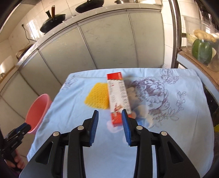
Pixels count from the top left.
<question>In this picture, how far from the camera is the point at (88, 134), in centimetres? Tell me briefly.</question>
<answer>About 7.0 centimetres.</answer>
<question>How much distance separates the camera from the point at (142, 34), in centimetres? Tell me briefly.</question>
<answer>58.2 centimetres, roughly.</answer>
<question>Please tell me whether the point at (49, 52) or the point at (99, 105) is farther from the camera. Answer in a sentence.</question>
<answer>I'd go with the point at (49, 52).</answer>
